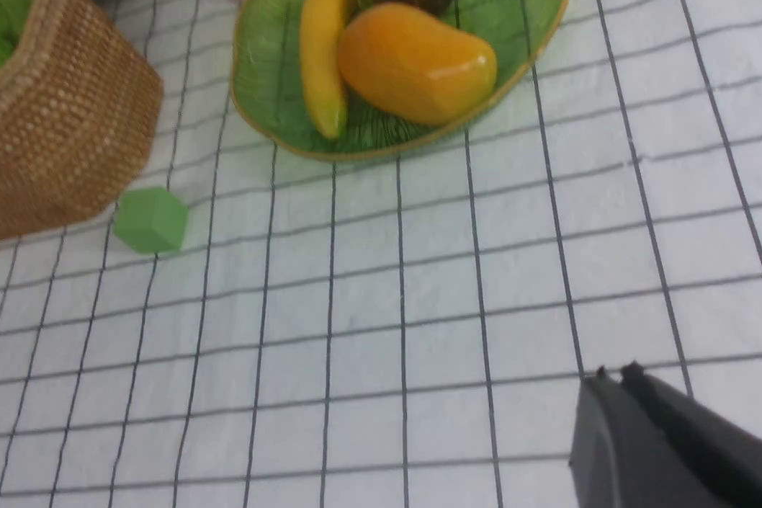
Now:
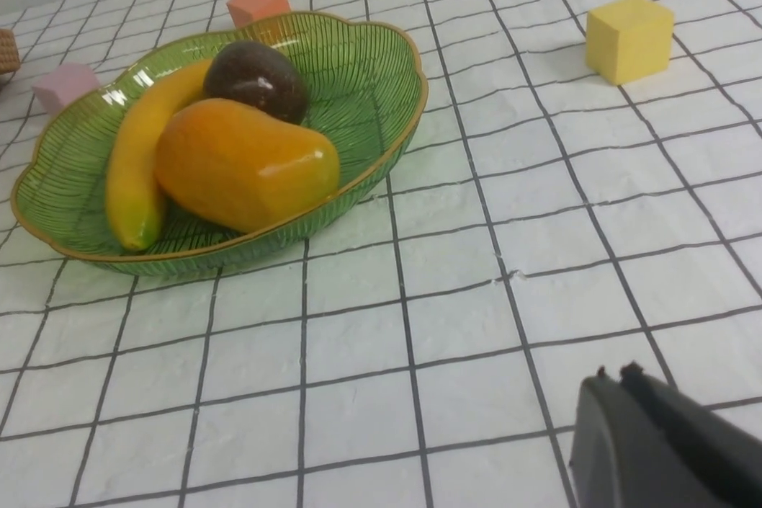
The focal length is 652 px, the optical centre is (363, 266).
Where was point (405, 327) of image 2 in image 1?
[552, 205]
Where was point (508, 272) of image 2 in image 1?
[638, 156]
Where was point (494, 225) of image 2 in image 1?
[627, 109]
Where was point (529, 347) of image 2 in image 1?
[652, 223]
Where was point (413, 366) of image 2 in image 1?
[560, 237]
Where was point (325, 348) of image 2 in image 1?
[490, 222]
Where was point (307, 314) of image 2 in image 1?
[473, 193]
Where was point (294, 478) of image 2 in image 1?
[478, 322]
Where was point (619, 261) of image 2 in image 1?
[731, 146]
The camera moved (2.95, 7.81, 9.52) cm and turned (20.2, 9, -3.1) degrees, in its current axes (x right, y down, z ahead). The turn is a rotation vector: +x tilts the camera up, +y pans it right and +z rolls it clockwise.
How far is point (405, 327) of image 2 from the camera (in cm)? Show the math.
Same point in image 1: (552, 205)
Lens distortion: small
With the camera's turn undone = (552, 205) rotated by (-20.2, -9, 3.1) degrees = (445, 445)
Shift in y = 445 - 327 = 118 px
Pixels from centre = 445 - 266 = 179 px
Depth = (focal length × move down - pixels from centre × move ahead) / shift = (652 × 7.81 - 179 × 9.52) / 118 = (5092.12 - 1704.08) / 118 = 3388.04 / 118 = 28.7 cm
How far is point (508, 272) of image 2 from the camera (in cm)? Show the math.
Same point in image 1: (638, 156)
Lens distortion: small
With the camera's turn undone = (638, 156) rotated by (-20.2, -9, 3.1) degrees = (524, 400)
Shift in y = 400 - 272 = 128 px
Pixels from centre = 400 - 266 = 134 px
Depth = (focal length × move down - pixels from centre × move ahead) / shift = (652 × 7.81 - 134 × 9.52) / 128 = (5092.12 - 1275.68) / 128 = 3816.44 / 128 = 29.8 cm
